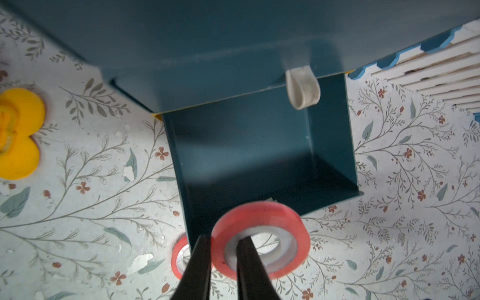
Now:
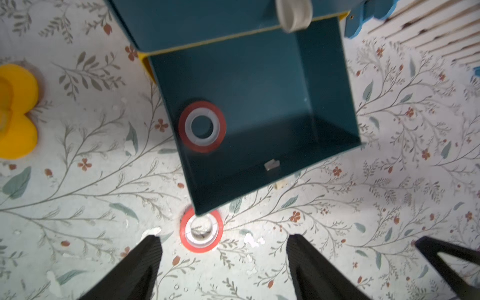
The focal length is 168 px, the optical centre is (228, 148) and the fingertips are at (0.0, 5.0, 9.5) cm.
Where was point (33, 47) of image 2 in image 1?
[43, 71]
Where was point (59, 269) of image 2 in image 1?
[48, 290]
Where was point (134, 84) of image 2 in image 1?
[138, 112]
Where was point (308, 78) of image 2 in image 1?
[311, 118]
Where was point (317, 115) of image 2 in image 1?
[318, 154]
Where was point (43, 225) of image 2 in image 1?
[36, 245]
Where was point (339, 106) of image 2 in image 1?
[340, 153]
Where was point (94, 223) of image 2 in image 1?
[87, 246]
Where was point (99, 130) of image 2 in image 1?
[100, 155]
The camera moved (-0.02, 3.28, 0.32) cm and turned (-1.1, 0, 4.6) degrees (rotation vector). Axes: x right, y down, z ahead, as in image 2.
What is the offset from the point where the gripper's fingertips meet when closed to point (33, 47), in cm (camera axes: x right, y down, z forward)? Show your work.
Match in image 1: (43, 71)
Lens distortion: small
Corrected for the turn = (43, 71) rotated by (1.1, 0, -4.6) degrees = (36, 82)
Disparity in y = 82 - 47 = 35 px
Pixels from centre = 82 - 148 = -66 px
Depth = (focal length * move down - pixels from centre * move ahead) / disparity = (168 * 3.28 - (-66) * 0.32) / 35 = (551.04 - (-21.12)) / 35 = 572.16 / 35 = 16.3 cm
Right of the camera ≈ -19.0 cm
Down from the camera ≈ -9.3 cm
From the fingertips = (right, down, depth) - fingertips = (-19.0, -9.3, 16.3) - (0.0, 5.0, 9.5) = (-19.0, -14.3, 6.8) cm
Between the fingers? no
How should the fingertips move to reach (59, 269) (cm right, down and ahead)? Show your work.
Match in image 1: (48, 290)
Lens distortion: small
Corrected for the turn = (48, 290) rotated by (1.1, 0, -4.6) degrees = (63, 298)
Disparity in y = 298 - 269 = 29 px
Pixels from centre = 298 - 148 = 150 px
Depth = (focal length * move down - pixels from centre * move ahead) / disparity = (168 * 3.28 - 150 * 0.32) / 29 = (551.04 - 48) / 29 = 503.04 / 29 = 17.3 cm
Right of the camera ≈ -17.5 cm
Down from the camera ≈ 11.7 cm
From the fingertips = (right, down, depth) - fingertips = (-17.5, 11.7, 17.3) - (0.0, 5.0, 9.5) = (-17.5, 6.7, 7.8) cm
Between the fingers? no
